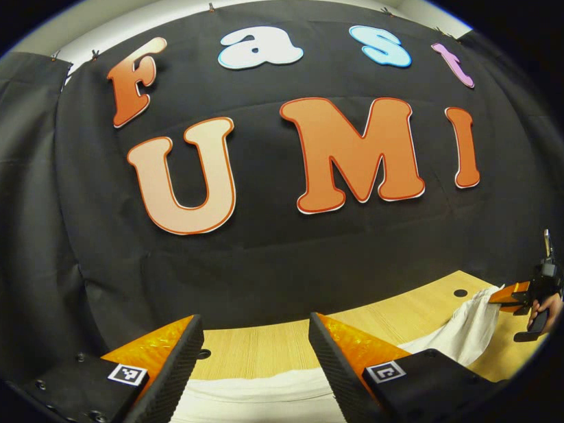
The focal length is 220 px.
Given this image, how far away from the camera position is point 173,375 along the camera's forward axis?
0.208ft

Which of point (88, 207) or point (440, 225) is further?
point (440, 225)

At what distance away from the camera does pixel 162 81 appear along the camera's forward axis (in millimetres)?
493

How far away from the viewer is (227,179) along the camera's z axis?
20.58 inches

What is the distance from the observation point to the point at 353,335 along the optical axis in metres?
0.104

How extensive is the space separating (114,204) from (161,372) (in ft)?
2.219

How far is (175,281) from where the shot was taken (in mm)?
573

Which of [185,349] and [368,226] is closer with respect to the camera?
[185,349]

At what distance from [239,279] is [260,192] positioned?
0.910 feet

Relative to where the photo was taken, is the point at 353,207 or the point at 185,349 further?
the point at 353,207

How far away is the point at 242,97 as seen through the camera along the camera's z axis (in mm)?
498

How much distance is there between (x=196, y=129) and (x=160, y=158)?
139 mm

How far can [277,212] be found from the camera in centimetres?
54.1

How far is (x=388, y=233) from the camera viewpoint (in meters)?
0.570

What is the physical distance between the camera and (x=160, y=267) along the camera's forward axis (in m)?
0.569

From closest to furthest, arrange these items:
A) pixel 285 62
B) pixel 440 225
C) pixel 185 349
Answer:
pixel 185 349 → pixel 285 62 → pixel 440 225

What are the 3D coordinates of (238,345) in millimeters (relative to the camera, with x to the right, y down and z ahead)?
(-120, 460, 541)

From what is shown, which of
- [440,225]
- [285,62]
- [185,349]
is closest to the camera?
[185,349]

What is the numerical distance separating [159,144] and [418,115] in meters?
0.767

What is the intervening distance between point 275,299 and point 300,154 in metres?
0.458

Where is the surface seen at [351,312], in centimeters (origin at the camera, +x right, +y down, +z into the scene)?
(22.5, 34.5, 58.3)

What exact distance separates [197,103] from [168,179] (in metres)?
0.258

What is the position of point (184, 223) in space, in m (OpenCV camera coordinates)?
(-0.260, 0.036, 0.545)
